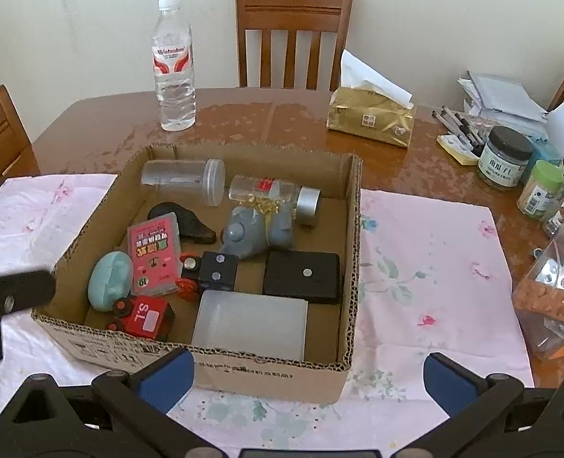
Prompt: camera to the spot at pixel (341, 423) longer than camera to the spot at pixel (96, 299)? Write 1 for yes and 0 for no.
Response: 0

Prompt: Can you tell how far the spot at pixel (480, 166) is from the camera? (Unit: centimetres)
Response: ~47.5 cm.

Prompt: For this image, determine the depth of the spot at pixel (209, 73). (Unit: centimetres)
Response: ~127.8 cm.

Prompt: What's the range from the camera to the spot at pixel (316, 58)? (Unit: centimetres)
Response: ~114.5 cm.

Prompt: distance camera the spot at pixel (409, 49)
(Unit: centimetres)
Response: ~113.3 cm.

